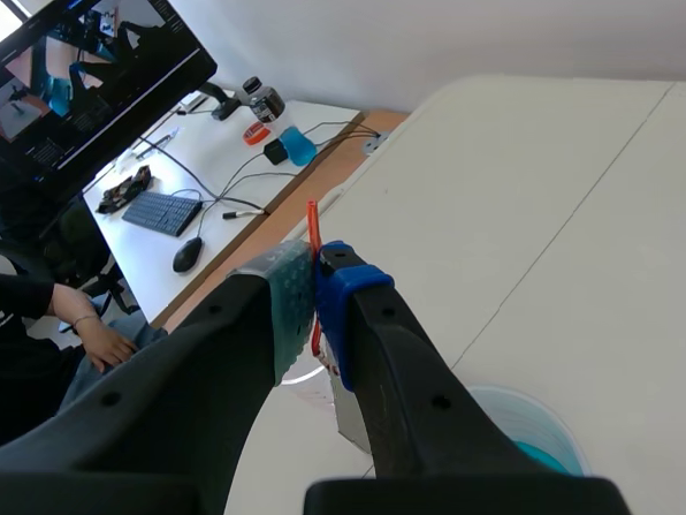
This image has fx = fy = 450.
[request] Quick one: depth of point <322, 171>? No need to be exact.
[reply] 41 in
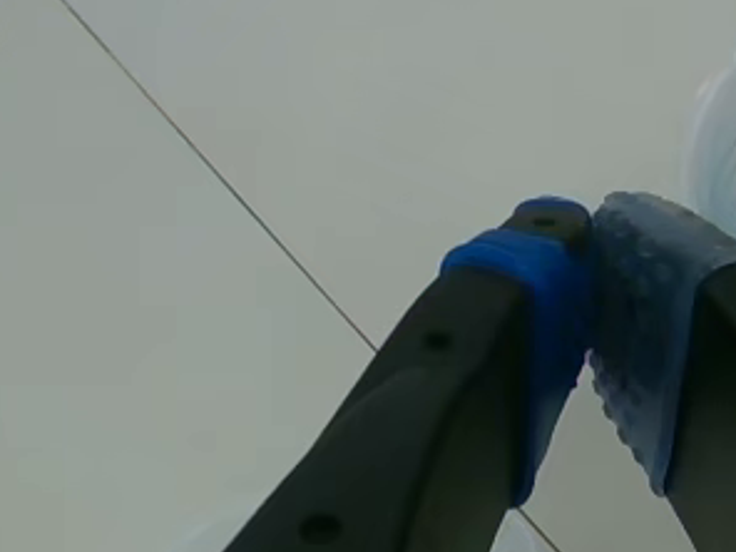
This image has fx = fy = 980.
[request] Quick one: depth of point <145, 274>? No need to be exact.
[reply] 13 in
